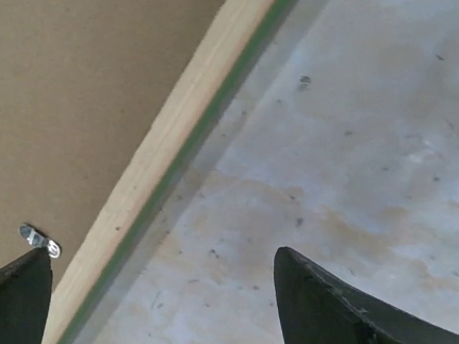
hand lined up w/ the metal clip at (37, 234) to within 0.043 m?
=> no
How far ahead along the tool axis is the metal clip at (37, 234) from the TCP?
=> 49 mm
